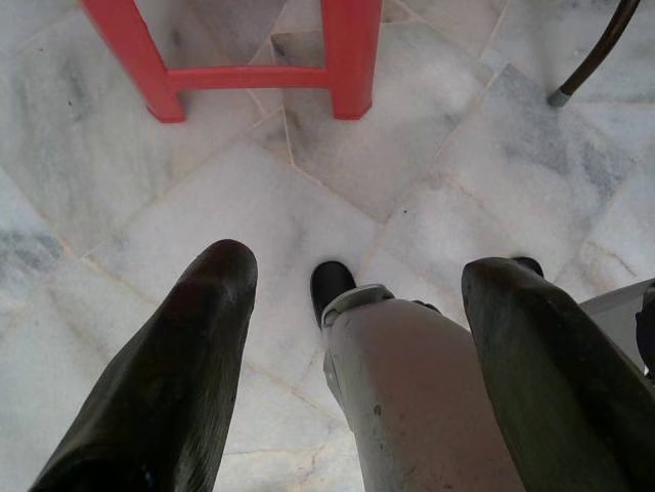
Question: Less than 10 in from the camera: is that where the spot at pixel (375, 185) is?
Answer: nope

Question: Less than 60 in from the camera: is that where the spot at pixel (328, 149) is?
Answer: yep

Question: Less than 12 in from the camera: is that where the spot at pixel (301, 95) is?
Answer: nope

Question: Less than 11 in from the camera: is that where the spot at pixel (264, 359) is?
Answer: nope

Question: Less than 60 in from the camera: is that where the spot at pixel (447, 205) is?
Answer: yep

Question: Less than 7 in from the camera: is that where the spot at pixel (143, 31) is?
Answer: nope

